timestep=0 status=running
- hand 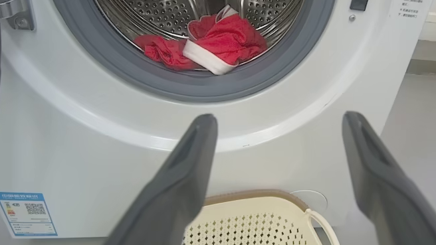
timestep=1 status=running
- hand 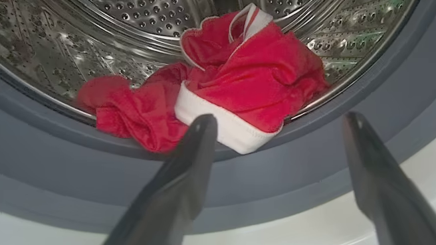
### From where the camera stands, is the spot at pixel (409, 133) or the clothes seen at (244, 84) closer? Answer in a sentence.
The spot at pixel (409, 133) sits closer.

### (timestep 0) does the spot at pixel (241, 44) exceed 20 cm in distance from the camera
yes

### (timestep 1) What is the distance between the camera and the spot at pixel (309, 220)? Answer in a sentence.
The depth is 23.2 cm.

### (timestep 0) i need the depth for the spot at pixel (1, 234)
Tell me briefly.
66.5 cm or so.

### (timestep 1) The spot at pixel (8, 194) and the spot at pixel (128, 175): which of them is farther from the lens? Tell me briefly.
Farther: the spot at pixel (128, 175)

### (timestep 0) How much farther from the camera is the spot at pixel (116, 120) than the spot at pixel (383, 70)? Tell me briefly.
6.8 cm behind.

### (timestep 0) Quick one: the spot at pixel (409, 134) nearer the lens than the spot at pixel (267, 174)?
no

